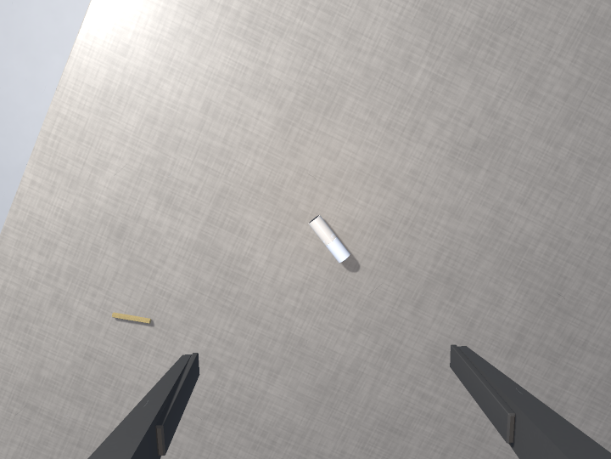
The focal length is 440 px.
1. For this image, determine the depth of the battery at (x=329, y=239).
~0.433 m
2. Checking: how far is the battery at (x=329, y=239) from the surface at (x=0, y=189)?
~1.185 m
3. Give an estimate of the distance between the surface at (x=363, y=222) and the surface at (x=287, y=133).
~0.115 m
